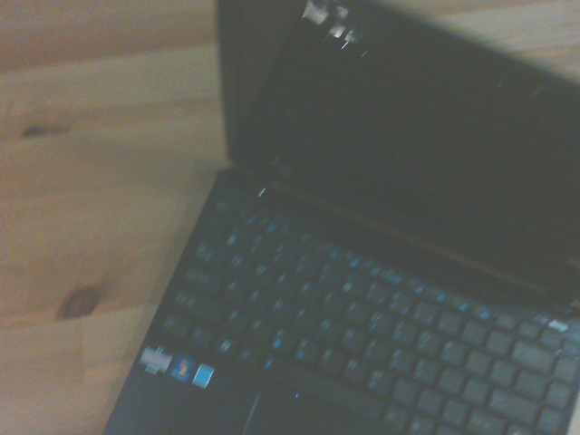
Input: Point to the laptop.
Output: (380, 300)
